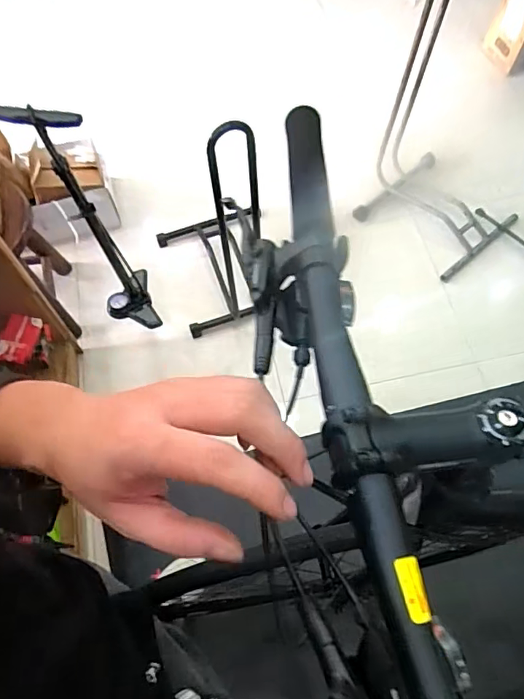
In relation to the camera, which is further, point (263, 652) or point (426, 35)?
point (426, 35)

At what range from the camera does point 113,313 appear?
1746 mm

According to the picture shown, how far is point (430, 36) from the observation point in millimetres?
1619

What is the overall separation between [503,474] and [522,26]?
2.614 meters

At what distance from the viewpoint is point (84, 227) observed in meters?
1.754

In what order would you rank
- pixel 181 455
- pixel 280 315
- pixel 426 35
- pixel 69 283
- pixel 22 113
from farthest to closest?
pixel 69 283
pixel 426 35
pixel 22 113
pixel 280 315
pixel 181 455

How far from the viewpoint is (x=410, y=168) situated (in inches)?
86.25

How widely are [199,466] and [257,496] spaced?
1.12 inches

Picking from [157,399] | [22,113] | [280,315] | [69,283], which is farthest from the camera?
[69,283]

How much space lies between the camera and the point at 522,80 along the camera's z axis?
211.1cm

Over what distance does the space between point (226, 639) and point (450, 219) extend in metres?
1.502

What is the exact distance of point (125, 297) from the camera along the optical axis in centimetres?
169.9

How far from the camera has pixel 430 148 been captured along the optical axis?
7.119 ft

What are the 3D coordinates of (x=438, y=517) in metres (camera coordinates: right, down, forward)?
(0.159, 0.152, 0.448)

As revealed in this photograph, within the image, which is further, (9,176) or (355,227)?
(355,227)

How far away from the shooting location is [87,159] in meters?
1.792

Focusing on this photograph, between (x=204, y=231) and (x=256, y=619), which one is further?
(x=204, y=231)

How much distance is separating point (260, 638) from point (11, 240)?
1.226 metres

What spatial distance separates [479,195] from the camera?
2009mm

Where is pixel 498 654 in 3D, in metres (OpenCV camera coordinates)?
(0.610, 0.785, 1.249)

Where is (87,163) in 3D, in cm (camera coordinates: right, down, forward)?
(-60.4, -63.5, 178.7)

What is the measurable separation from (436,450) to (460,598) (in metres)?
1.320

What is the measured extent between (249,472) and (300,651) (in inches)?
46.67
